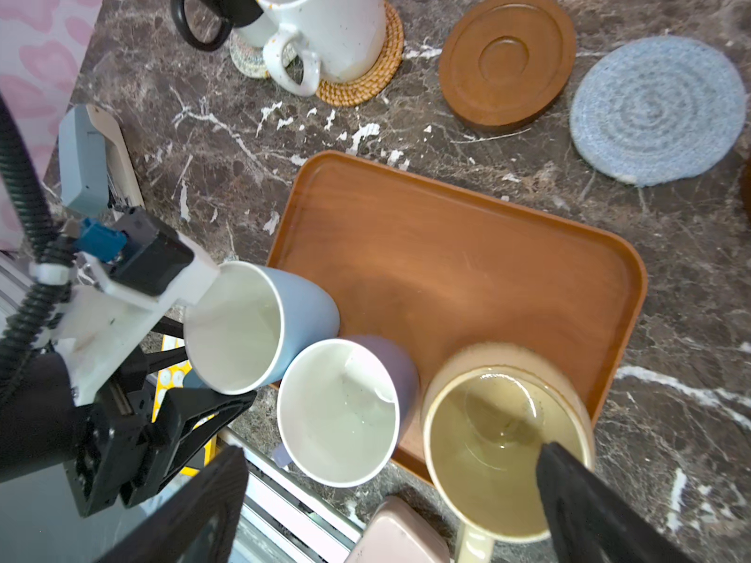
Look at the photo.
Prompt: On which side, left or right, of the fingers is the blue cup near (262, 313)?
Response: Left.

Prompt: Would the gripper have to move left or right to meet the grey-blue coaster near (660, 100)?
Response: Right.

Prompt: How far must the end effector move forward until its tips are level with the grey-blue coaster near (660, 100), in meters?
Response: 0.203 meters.

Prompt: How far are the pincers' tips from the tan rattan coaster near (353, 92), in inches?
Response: Around 12.4 inches to the tan rattan coaster near (353, 92).

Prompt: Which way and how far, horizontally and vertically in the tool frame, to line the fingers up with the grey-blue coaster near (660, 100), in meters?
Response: Aligning the claw with the grey-blue coaster near (660, 100) in the tool frame takes 0.198 meters right and 0.096 meters up.

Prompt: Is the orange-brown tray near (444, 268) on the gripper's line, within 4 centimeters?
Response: no

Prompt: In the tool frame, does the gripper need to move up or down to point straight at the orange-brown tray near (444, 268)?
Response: In the gripper frame, pointing straight at the orange-brown tray near (444, 268) requires the gripper to move down.

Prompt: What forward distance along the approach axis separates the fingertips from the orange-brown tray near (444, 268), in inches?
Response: 7.4 inches.

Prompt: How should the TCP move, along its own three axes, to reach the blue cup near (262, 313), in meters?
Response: Measured from the fingertips in the gripper frame, the blue cup near (262, 313) lies 0.103 meters left, 0.047 meters down and 0.154 meters forward.

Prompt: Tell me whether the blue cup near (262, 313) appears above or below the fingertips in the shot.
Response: The blue cup near (262, 313) appears above the fingertips in the shot.

